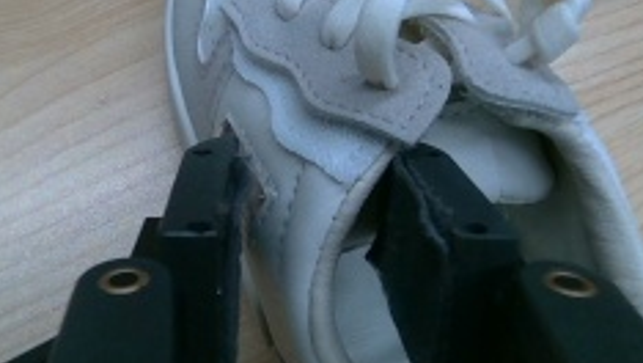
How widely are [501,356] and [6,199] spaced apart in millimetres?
126

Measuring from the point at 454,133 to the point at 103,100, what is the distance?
0.10 m

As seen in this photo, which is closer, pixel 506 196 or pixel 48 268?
pixel 506 196

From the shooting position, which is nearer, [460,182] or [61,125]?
[460,182]

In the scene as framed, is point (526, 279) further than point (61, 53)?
No

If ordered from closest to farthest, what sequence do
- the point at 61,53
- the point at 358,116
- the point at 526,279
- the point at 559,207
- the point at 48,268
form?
the point at 526,279, the point at 358,116, the point at 559,207, the point at 48,268, the point at 61,53

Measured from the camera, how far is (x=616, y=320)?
6.9cm

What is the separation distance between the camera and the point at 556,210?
11.7 centimetres

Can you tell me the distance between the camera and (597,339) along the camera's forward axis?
6.5 cm

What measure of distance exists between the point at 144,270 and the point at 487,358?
45mm

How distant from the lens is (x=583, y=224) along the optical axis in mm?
111

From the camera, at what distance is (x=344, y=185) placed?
3.58 inches

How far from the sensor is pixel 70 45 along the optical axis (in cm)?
16.8

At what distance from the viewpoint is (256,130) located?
10.4 centimetres

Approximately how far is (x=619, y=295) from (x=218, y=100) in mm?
80

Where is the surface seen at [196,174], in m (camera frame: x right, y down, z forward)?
(-0.019, -0.001, 0.089)

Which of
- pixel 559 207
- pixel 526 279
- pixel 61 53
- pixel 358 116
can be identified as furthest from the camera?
pixel 61 53

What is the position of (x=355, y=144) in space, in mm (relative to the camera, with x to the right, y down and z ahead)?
(5, -6, 95)

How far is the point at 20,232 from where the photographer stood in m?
0.14

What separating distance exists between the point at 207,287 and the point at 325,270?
0.02 metres

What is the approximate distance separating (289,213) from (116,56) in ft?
0.34

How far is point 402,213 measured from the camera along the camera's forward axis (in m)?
0.09

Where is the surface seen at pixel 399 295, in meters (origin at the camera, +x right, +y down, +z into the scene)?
(0.011, 0.017, 0.093)
